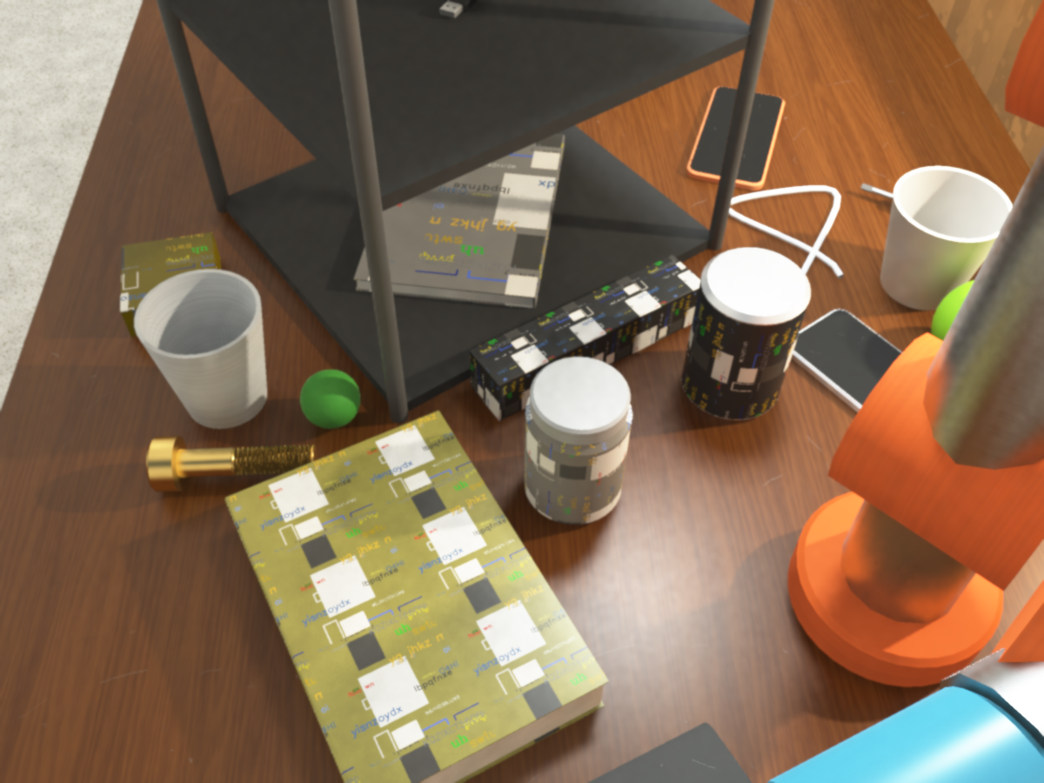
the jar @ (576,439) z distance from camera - 61 cm
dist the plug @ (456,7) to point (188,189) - 33 cm
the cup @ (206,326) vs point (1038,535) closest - Point (1038,535)
